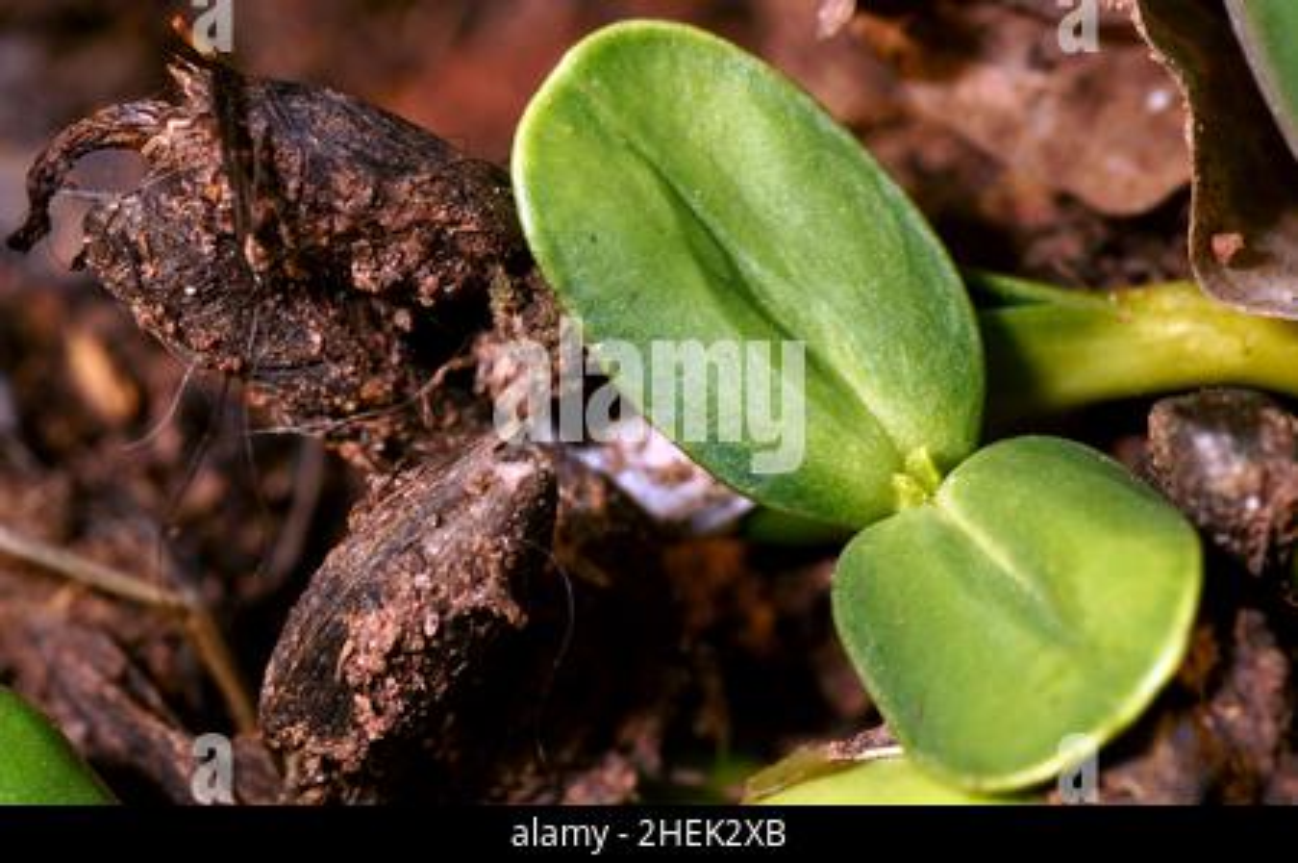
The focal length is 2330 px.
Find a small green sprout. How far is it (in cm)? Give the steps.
Pixel: (884, 393)
Edges: (584, 41), (1114, 734)
Size in pixels = √((1114 - 584)² + (734 - 41)²) = 872 px
True size ≈ 2.9 cm
Depth = focal length · true size / size in pixels = 2330 · 2.9 / 872 = 7.7 cm
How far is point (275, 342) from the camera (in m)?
0.081
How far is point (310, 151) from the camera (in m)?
0.078
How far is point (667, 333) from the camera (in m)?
0.077
